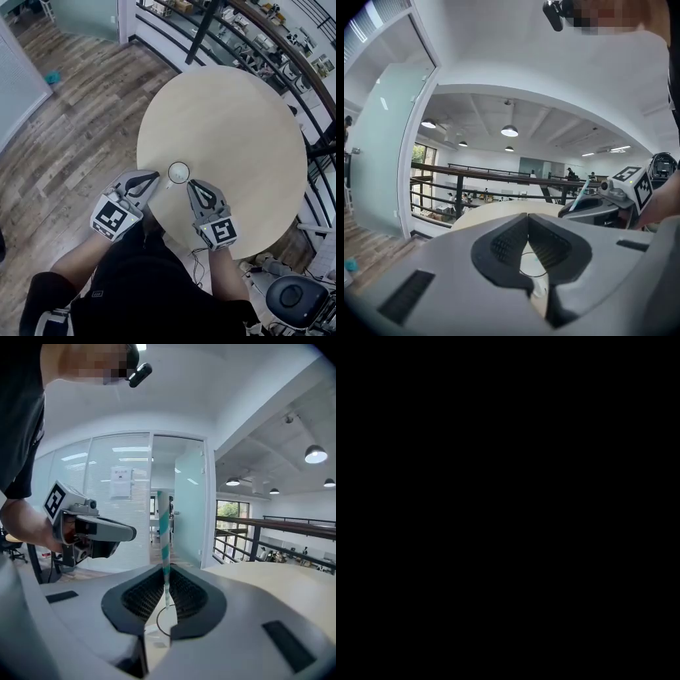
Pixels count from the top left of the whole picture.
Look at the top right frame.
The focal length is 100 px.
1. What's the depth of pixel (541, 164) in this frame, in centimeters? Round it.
Maybe 679 centimeters.
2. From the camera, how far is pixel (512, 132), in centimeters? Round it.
I'd estimate 276 centimeters.
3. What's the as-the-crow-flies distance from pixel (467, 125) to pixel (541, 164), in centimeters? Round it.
I'd say 536 centimeters.
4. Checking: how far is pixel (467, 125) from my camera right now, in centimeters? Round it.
Around 506 centimeters.
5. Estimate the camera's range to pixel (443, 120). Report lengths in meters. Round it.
Somewhere near 3.84 meters.
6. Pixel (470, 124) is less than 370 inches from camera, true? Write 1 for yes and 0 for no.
1
